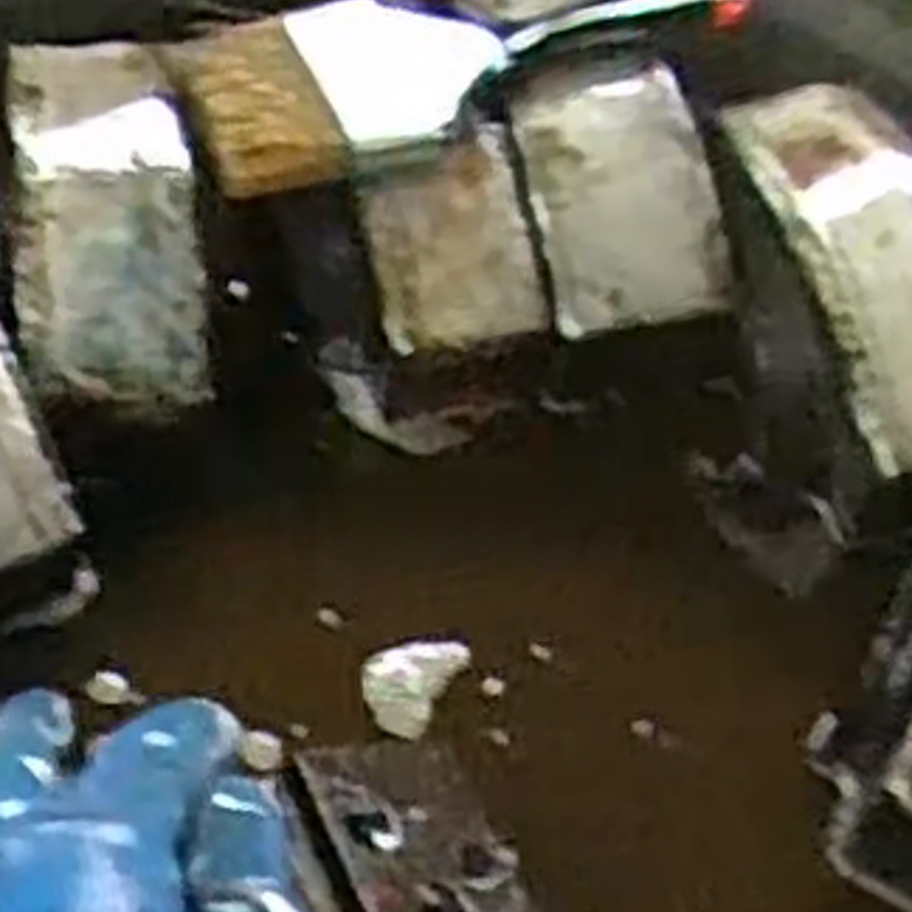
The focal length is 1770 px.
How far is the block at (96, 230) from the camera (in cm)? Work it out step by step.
Endpoints: (117, 43), (133, 417)
Actual size ≈ 13.0 cm
Size in pixels = sqrt((133 - 117)^2 + (417 - 43)^2) = 374 px
Distance from the camera = focal length * actual size / size in pixels = 1770 * 13.0 / 374 = 61.5 cm
